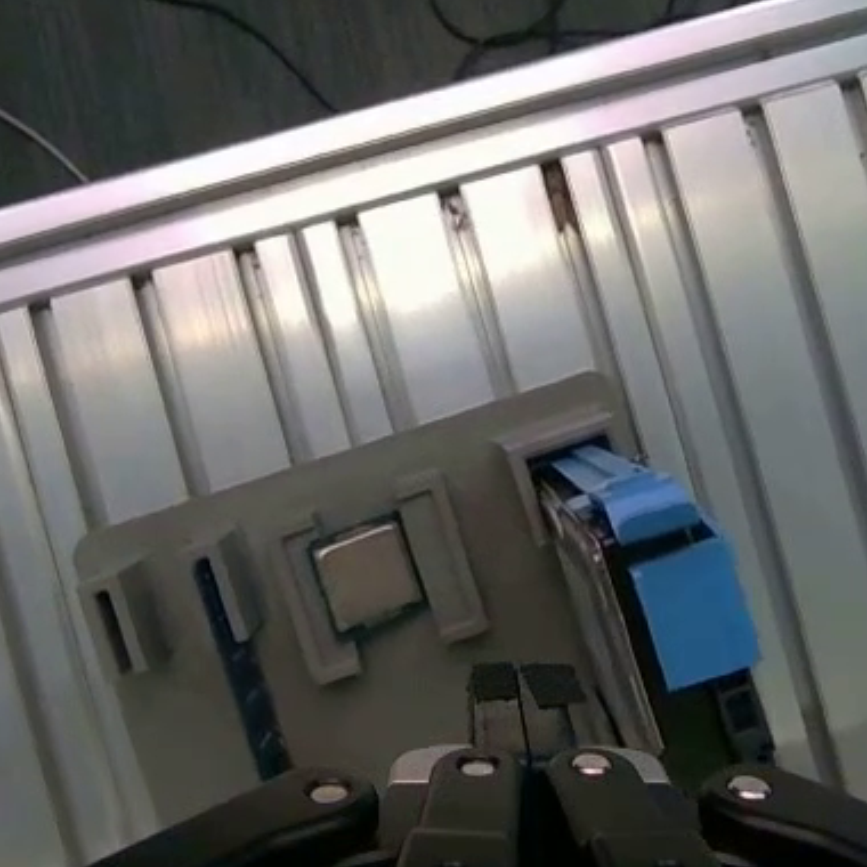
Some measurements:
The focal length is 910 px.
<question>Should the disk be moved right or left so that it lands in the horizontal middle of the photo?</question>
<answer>left</answer>
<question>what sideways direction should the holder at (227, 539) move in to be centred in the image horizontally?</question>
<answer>right</answer>
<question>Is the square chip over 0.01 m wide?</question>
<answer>yes</answer>
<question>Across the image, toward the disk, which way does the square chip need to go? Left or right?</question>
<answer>right</answer>
